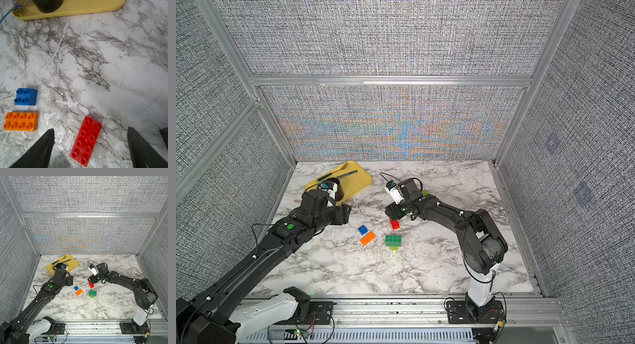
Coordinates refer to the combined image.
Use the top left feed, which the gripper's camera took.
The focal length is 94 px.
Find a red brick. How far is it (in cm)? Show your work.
Position in the image: (85, 140)
Endpoints: (76, 137), (95, 144)
Size in the image = sqrt((95 - 76)^2 + (144 - 137)^2) = 20 px
True size ≈ 3.2 cm
Distance from the camera = focal length * true size / size in the image = 94 * 3.2 / 20 = 15.0 cm
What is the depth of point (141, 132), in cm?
16.2
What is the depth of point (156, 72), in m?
0.184
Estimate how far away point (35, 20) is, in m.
0.261
